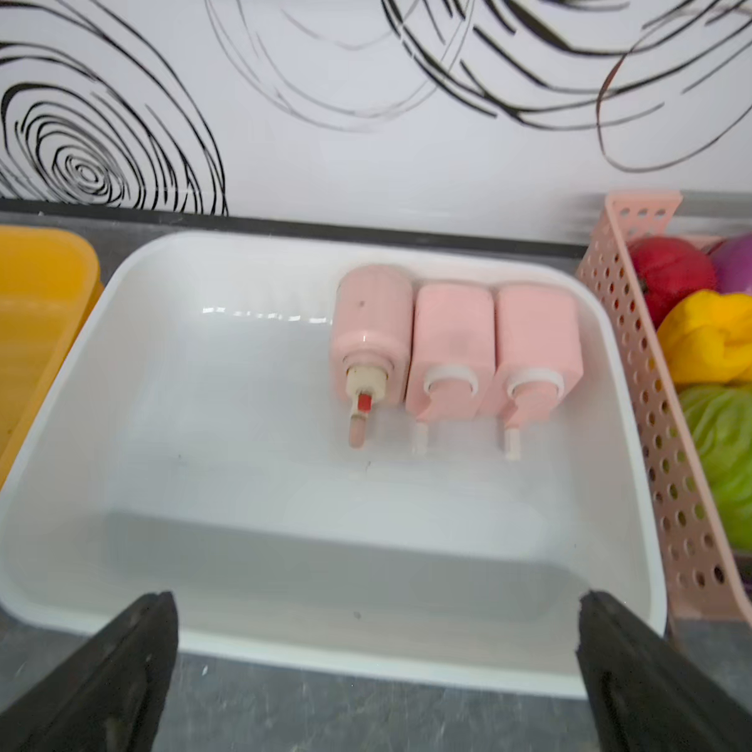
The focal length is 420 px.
Would the white tub seen at [99, 455] sit on the left once the photo is rotated through 180 degrees?
no
If the pink basket seen at [634, 364] were pushed sideways toward the image's nearest edge, would it go left or right?
right
After a horizontal flip of this frame, like a selfie preview, where would the pink basket seen at [634, 364] appear: right or left?
left
